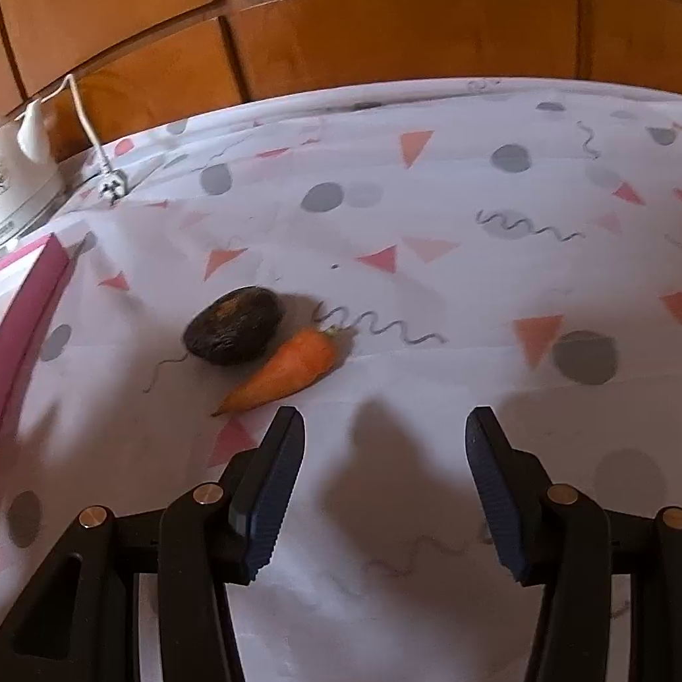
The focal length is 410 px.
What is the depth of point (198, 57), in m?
0.365
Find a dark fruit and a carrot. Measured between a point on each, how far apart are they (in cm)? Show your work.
Dark fruit: pixel (235, 333), depth ~ 16.2 cm
Carrot: pixel (283, 370), depth ~ 15.8 cm
Offset in the image plane ~ 2.6 cm
Depth offset = 16.2 - 15.8 = 0.4 cm
Distance = sqrt(offset in the image plane**2 + depth offset**2) = sqrt(2.6**2 + 0.4**2) = 2.6 cm
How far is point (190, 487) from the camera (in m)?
0.134
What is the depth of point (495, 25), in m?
0.328
